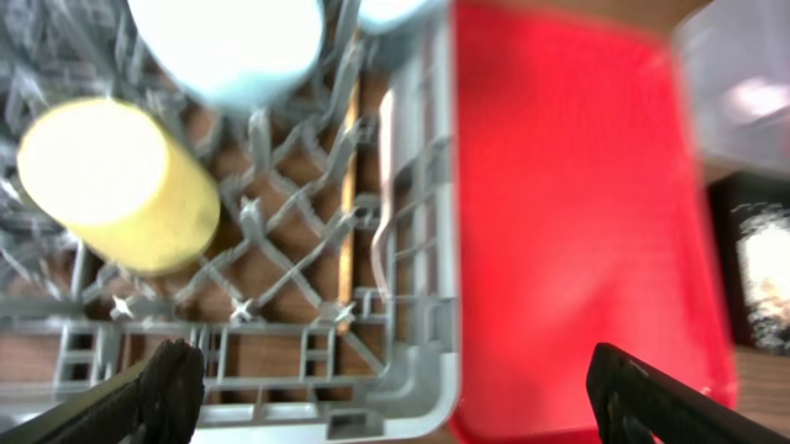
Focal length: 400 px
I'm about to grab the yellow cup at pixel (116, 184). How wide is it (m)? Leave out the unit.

0.061

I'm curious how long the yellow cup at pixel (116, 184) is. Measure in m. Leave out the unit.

0.106

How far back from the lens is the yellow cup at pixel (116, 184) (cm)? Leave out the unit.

17.1

